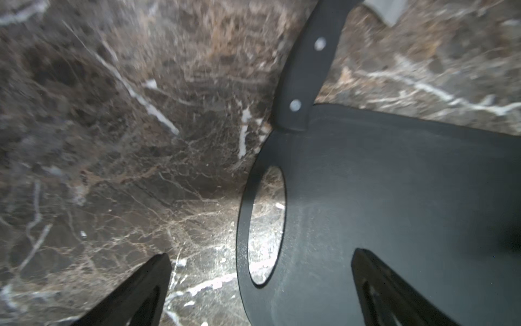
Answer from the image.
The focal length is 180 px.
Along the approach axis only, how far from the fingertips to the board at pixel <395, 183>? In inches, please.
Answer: 3 in
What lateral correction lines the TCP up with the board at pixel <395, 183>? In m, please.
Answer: right 0.13 m
